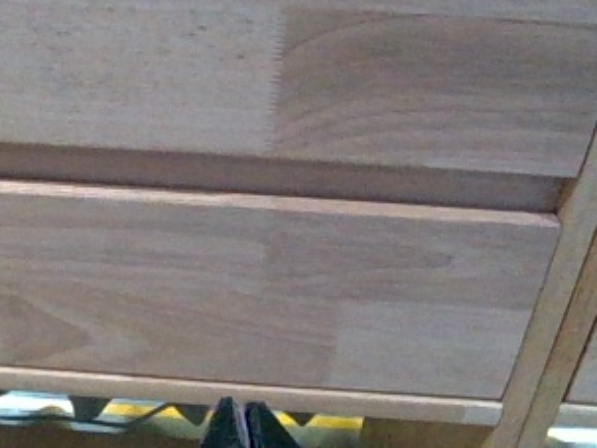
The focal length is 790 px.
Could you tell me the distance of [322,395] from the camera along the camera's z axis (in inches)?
20.06

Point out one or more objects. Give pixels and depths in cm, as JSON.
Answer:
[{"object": "drawer fronts", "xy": [89, 18], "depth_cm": 37.9}]

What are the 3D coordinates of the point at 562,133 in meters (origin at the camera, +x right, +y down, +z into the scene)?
(0.133, -0.046, 0.433)

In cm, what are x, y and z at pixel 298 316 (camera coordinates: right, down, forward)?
(-0.1, 5.6, 47.9)

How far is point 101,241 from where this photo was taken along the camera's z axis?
442mm

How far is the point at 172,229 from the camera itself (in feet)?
1.446

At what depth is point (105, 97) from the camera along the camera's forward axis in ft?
1.312

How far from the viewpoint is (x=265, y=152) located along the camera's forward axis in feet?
1.387

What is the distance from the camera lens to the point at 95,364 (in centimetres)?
48.7

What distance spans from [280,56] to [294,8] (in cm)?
2.4

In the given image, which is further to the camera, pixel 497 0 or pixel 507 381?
pixel 507 381

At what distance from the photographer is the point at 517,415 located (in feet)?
1.740

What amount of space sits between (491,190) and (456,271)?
0.050 meters

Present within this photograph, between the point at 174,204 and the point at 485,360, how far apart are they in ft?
0.720

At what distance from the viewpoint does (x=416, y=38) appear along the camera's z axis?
0.398 meters

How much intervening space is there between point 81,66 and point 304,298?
0.611 feet

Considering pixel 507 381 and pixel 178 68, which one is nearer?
pixel 178 68
